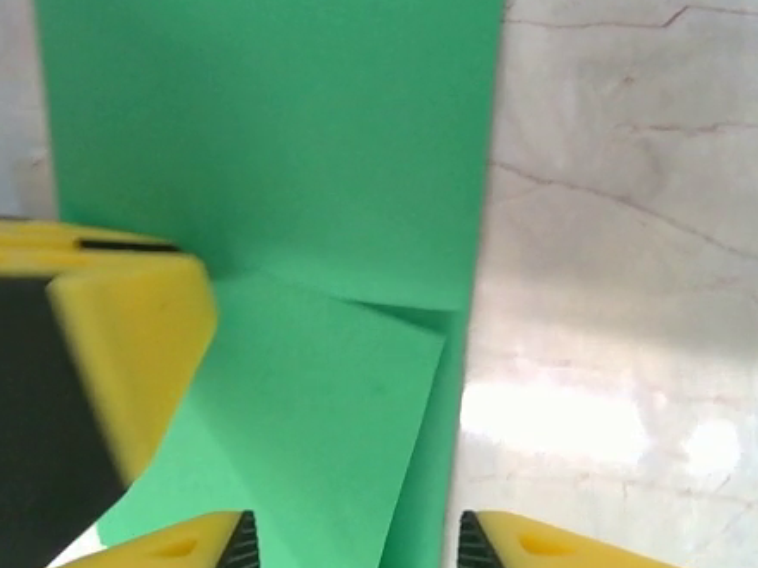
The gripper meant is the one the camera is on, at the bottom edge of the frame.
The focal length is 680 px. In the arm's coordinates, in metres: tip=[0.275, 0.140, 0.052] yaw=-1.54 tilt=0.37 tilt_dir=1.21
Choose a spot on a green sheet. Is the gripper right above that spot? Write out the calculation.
Green sheet: at (269, 45)
Where the gripper would land: (435, 396)
Offset right in the picture ≈ -0.032 m
Offset up in the picture ≈ 0.067 m
Picture right, in the arm's axes = (cos(yaw), sin(yaw)) = (cos(-1.54), sin(-1.54)) = (0.031, -1.000)
Picture up, in the arm's axes = (-sin(yaw), cos(yaw)) = (1.000, 0.031)
Move = offset right * picture right + offset up * picture up = -0.032 * (0.031, -1.000) + 0.067 * (1.000, 0.031) = (0.066, 0.034) m
New position = tip + move = (0.275, 0.140) + (0.066, 0.034) = (0.341, 0.174) m
Length of the move = sqrt(0.066^2 + 0.034^2) = 0.074 m
Lined up (within 0.02 m)? 0.074 >= 0.02, so no
